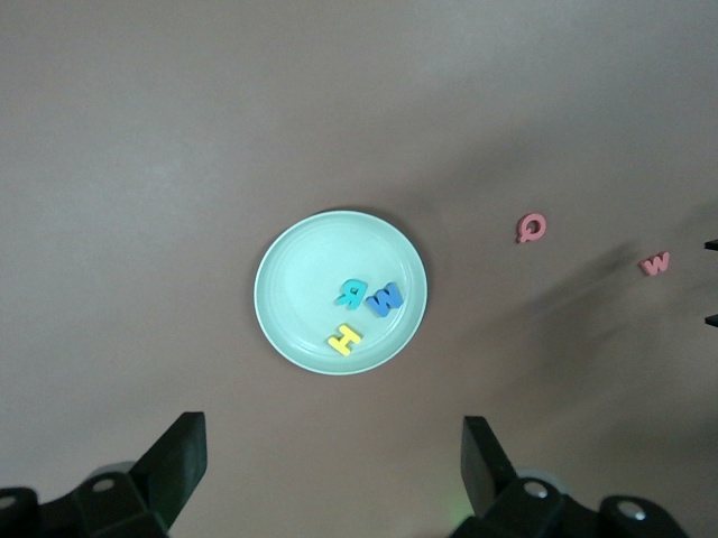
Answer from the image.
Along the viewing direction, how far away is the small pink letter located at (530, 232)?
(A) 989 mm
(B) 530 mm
B
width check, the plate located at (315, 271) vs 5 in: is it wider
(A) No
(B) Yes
B
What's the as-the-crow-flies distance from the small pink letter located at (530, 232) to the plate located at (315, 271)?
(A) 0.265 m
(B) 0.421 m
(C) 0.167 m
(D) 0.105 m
A
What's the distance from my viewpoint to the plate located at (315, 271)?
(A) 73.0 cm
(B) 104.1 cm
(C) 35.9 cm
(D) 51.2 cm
D
